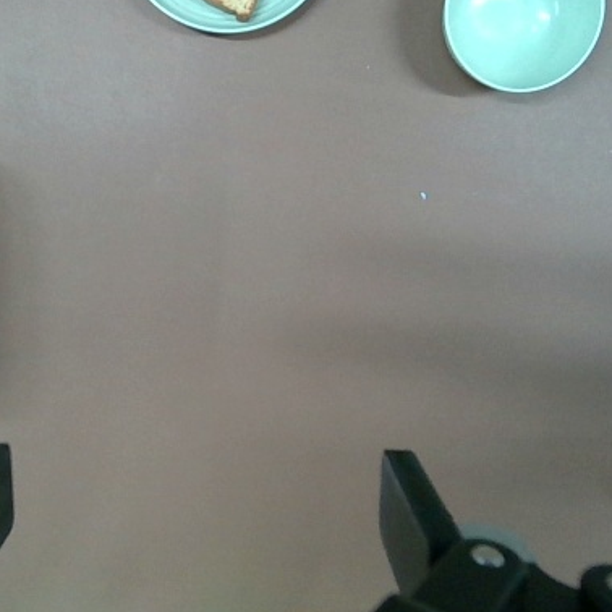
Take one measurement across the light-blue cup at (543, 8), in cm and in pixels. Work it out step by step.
Real size ≈ 13.3 cm
Edge pixels: (444, 8), (604, 8)
Size in the image = 604 − 444 = 160 px
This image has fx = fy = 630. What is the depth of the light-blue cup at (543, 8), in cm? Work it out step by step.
Depth = focal length × real size / size in the image = 630 × 13.3 / 160 = 52.4 cm
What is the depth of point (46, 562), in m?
0.675
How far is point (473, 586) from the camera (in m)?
0.098
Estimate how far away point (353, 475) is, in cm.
65.1
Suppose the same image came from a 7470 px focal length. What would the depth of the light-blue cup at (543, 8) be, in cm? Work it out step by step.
Depth = focal length × real size / size in the image = 7470 × 13.3 / 160 = 620.9 cm
